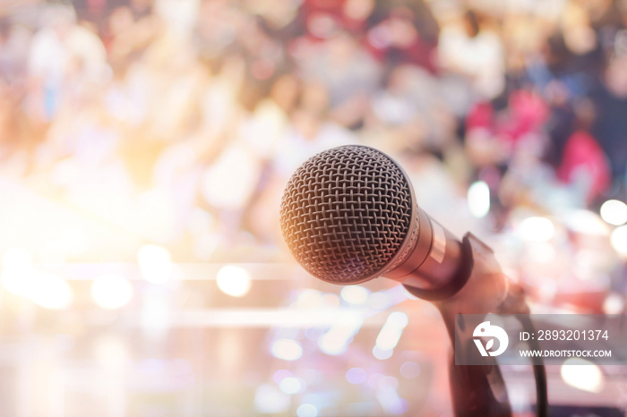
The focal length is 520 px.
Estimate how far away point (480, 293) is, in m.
0.205
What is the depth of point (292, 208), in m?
0.192
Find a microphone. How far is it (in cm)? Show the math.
Location: (368, 225)
Endpoints: (289, 181), (465, 281)
Apparent size = sqrt((465 - 289)**2 + (281 - 181)**2) = 202 px
Real size ~ 7.3 cm
Depth = focal length * real size / apparent size = 520 * 7.3 / 202 = 18.8 cm
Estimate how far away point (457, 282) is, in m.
0.204
